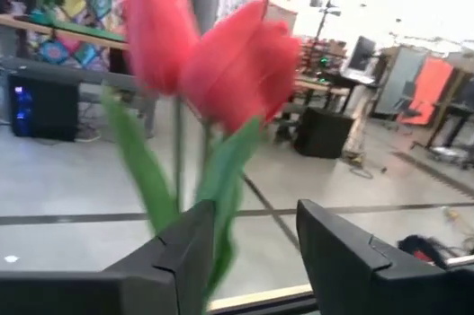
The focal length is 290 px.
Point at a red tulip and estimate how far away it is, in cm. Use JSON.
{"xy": [161, 35], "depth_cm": 10.6}
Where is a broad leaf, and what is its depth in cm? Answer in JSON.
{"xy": [143, 166], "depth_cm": 11.7}
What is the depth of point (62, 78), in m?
2.325
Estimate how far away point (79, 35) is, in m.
2.288
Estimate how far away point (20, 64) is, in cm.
231.2
